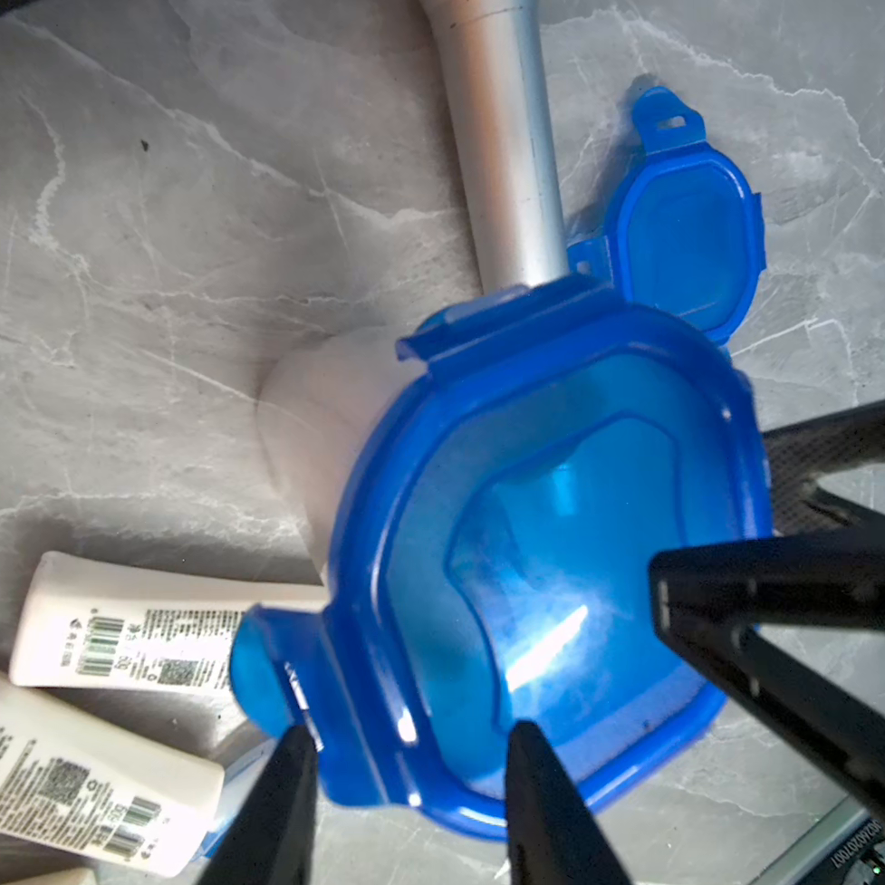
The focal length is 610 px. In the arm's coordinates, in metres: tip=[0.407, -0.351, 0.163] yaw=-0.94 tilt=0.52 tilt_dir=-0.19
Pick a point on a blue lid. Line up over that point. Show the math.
Blue lid: at (680, 252)
Spot straight below the gripper: (416, 755)
Offset right in the picture ≈ 0.178 m
Offset up in the picture ≈ 0.093 m
Picture right, in the arm's axes = (cos(yaw), sin(yaw)) = (cos(-0.94), sin(-0.94)) = (0.590, -0.808)
Picture up, in the arm's axes = (-sin(yaw), cos(yaw)) = (0.808, 0.590)
Move = offset right × picture right + offset up × picture up = 0.178 × (0.590, -0.808) + 0.093 × (0.808, 0.590) = (0.180, -0.089) m
New position = tip + move = (0.407, -0.351) + (0.180, -0.089) = (0.587, -0.440) m
Length of the move = √(0.180² + (-0.089)²) = 0.201 m
Lined up before moving (within 0.02 m)? 0.201 ≥ 0.02, so no
